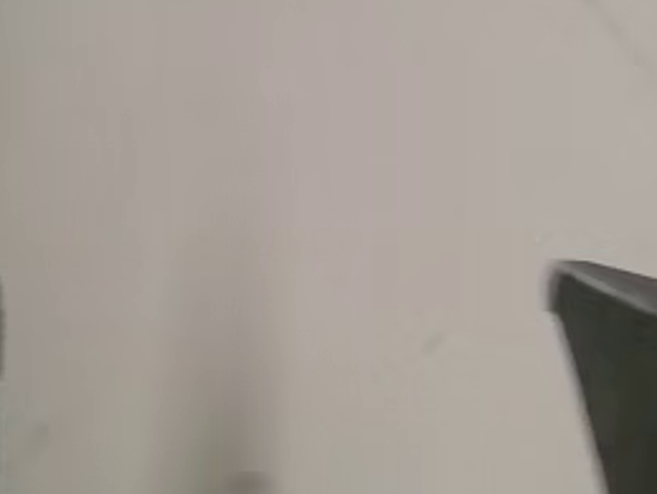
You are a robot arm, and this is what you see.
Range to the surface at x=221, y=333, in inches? 6.5 inches.
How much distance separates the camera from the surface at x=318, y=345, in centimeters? 17.3 centimeters.
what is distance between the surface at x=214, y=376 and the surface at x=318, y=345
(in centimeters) 2.0 centimeters.
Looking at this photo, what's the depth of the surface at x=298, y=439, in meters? 0.163 meters.
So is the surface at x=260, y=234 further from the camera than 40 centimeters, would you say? Nope.
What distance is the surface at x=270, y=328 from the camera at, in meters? 0.171 meters.
